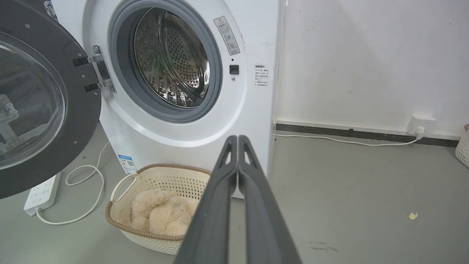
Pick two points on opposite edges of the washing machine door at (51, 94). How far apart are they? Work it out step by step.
True span ≈ 41.8 cm
Edges: (51, 16), (51, 177)
Span in pixels = 177 - 16 = 161 px
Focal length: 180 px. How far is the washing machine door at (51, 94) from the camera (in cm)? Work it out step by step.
Distance = focal length * true span / span in pixels = 180 * 41.8 / 161 = 46.7 cm
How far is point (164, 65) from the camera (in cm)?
71.0
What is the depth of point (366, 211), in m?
0.62
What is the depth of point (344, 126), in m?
0.94
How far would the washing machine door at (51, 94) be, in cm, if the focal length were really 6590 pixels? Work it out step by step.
Distance = focal length * true span / span in pixels = 6590 * 41.8 / 161 = 1710.9 cm
